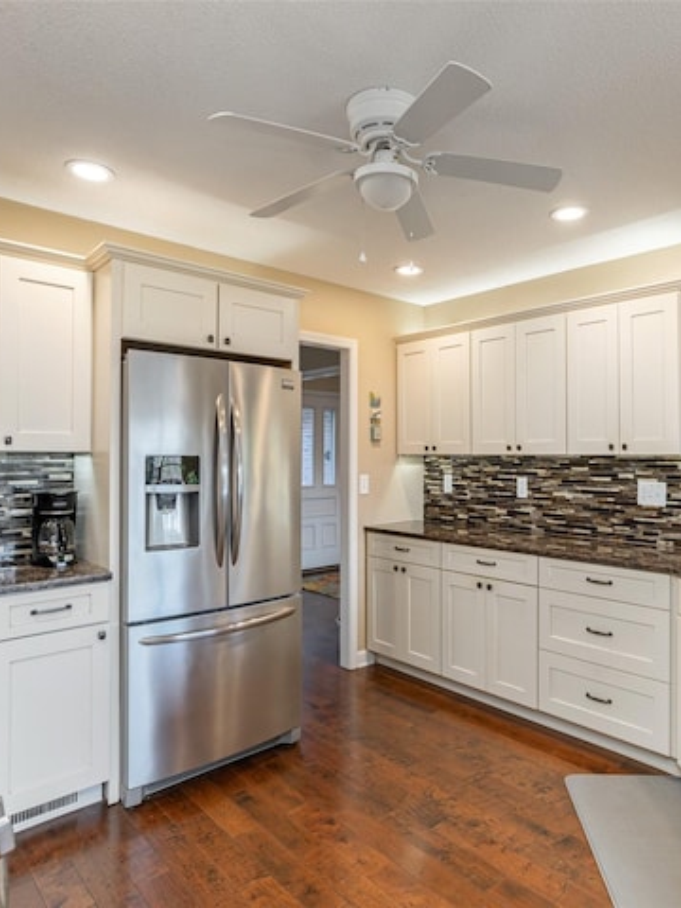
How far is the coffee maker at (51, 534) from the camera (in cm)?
264.8
